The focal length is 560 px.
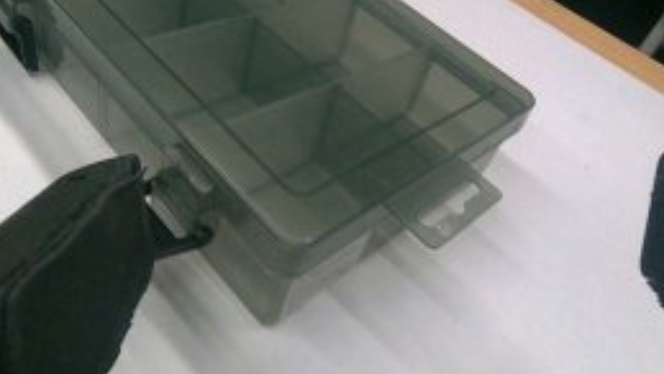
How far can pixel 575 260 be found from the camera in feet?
0.764

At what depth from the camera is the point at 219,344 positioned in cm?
17.2

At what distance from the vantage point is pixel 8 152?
198 millimetres

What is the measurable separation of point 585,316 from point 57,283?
7.86 inches

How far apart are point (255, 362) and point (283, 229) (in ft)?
0.160

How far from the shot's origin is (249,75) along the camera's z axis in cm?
23.4

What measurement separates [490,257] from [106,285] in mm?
173

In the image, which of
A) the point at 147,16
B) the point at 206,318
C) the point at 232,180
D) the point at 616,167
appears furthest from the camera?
the point at 616,167

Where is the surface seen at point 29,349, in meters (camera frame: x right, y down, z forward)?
(-0.032, 0.017, 0.062)

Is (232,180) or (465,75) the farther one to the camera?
(465,75)

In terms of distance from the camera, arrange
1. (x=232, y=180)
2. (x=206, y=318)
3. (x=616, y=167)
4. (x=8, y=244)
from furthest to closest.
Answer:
(x=616, y=167), (x=206, y=318), (x=232, y=180), (x=8, y=244)

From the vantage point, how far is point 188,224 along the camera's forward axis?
161 millimetres

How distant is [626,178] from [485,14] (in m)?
0.150

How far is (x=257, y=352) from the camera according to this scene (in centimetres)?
17.3

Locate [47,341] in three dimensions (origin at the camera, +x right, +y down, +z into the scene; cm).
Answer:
(-3.2, 1.7, 6.5)

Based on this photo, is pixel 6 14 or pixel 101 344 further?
pixel 6 14

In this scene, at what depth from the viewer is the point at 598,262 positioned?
235 mm

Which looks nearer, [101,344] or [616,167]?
[101,344]

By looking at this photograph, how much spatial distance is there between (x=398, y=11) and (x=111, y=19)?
123 mm

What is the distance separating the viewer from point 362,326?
188 mm

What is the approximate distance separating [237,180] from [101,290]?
7.9 centimetres

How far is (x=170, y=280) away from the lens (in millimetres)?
181

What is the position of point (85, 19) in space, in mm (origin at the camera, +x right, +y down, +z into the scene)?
(-83, -57, 185)
